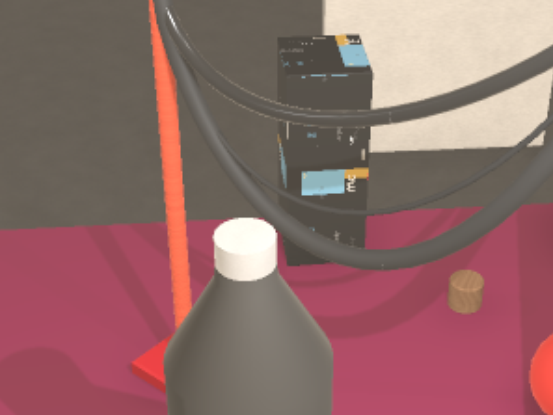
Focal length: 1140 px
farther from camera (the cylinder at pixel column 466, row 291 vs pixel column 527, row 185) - the cylinder at pixel column 466, row 291
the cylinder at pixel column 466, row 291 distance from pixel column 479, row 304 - 0.024 metres
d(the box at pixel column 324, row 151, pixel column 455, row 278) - 0.157 metres
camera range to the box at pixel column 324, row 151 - 0.970 metres
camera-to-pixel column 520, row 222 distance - 1.091 metres
